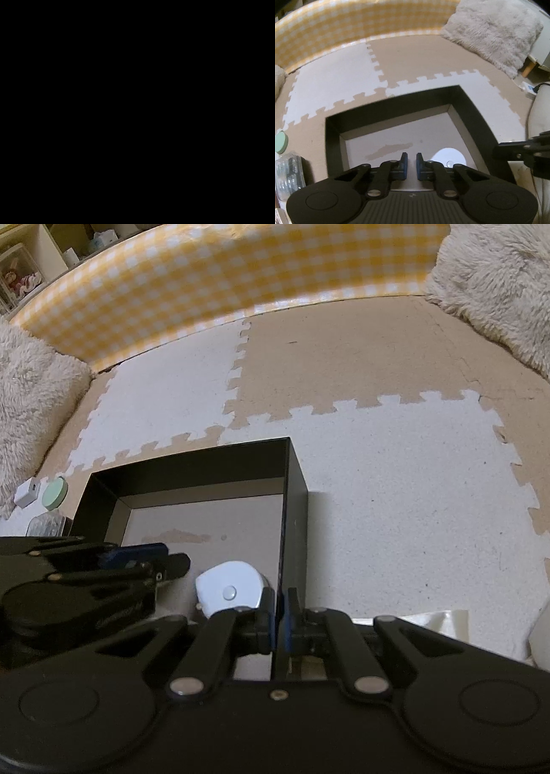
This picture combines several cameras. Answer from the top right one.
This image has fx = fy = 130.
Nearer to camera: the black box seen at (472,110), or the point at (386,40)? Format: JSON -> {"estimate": "black box seen at (472,110)"}
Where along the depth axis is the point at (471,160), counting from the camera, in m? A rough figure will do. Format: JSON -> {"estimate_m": 0.19}
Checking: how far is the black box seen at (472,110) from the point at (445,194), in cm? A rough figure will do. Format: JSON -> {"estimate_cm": 14}
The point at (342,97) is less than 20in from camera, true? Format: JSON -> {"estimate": true}
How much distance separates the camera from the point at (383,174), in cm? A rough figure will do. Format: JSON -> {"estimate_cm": 8}
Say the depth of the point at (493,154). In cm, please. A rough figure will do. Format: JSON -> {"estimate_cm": 14}
